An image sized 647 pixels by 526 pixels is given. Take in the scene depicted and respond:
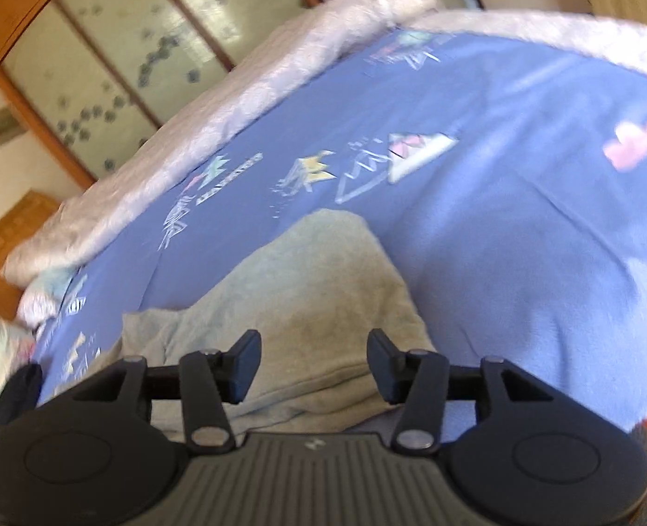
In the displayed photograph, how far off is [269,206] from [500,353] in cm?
36.2

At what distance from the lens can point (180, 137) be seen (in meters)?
1.012

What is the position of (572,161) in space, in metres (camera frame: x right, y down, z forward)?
(0.198, -0.078, 0.217)

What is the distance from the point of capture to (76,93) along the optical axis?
1727mm

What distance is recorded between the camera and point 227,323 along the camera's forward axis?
265mm

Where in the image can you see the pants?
[320,282]

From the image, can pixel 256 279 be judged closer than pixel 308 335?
No

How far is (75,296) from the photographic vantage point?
842 millimetres

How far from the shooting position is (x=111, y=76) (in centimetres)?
174.9

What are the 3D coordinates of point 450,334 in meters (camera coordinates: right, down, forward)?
(0.076, 0.043, 0.195)

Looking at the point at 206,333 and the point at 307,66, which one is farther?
the point at 307,66

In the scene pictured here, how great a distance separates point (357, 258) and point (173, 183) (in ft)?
2.748

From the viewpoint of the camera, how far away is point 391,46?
2.275 ft

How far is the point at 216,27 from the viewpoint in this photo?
1.752m

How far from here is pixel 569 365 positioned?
0.139 meters

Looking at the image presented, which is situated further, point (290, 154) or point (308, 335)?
point (290, 154)

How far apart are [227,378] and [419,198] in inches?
9.92

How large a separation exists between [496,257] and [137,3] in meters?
2.406
